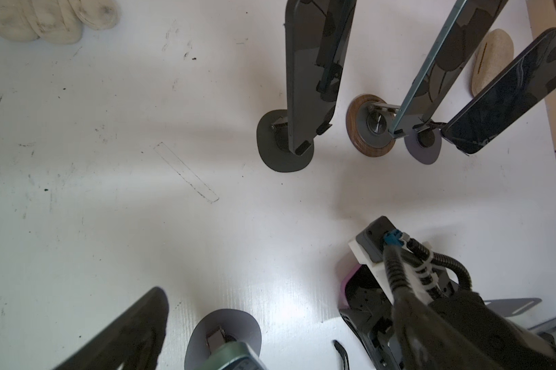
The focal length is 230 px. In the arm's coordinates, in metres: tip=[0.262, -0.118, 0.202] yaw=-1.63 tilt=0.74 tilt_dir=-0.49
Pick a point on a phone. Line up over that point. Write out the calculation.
Phone: at (535, 80)
Going straight down, the gripper lands at: (224, 248)
Gap right in the image ≈ 0.338 m
Gap up in the image ≈ 0.182 m
Image right, in the arm's axes = (cos(yaw), sin(yaw)) = (cos(-1.63), sin(-1.63)) = (-0.059, -0.998)
Image up, in the arm's axes = (-sin(yaw), cos(yaw)) = (0.998, -0.059)
Move = gap right * image right + gap up * image up = 0.338 * (-0.059, -0.998) + 0.182 * (0.998, -0.059) = (0.162, -0.348) m
New position = tip + move = (0.262, -0.118) + (0.162, -0.348) = (0.424, -0.466) m
Distance to move = sqrt(0.162^2 + (-0.348)^2) = 0.384 m
Lined up to begin with (within 0.02 m)? 0.384 >= 0.02, so no
